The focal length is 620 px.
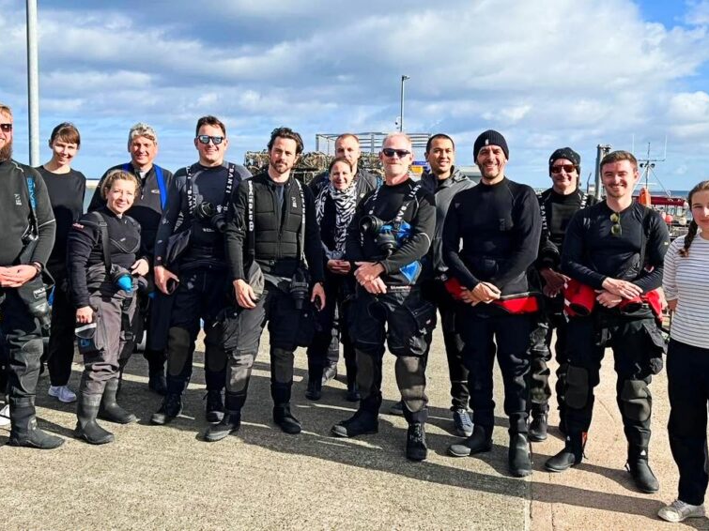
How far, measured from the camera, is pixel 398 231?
415 cm

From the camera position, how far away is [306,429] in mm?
4479

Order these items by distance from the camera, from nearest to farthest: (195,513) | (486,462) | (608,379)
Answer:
1. (195,513)
2. (486,462)
3. (608,379)

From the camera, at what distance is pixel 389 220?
4.20 m

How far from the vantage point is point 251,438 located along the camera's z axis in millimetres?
4250

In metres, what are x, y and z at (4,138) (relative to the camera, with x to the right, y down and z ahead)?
(-2.18, -0.79, 3.81)

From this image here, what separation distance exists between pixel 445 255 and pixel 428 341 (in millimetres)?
598

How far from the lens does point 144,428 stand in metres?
4.39

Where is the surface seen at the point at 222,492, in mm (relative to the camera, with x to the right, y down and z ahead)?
(-734, 1257, 3410)

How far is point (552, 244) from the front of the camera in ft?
14.5

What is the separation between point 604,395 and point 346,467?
2.71 m

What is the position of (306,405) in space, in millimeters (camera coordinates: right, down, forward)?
(-390, 1144, 5025)

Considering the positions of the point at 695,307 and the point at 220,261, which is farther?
the point at 220,261

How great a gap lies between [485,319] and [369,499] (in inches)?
54.1

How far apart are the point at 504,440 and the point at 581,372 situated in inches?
33.0

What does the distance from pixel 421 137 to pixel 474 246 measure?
858 inches

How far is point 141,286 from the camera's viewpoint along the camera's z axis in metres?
4.45

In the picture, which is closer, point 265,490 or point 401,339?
point 265,490

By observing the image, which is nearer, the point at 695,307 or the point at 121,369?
the point at 695,307

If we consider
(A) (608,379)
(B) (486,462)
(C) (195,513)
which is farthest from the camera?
(A) (608,379)

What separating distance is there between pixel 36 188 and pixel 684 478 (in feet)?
13.8

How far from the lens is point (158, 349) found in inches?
183

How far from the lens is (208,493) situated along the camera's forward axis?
3383mm
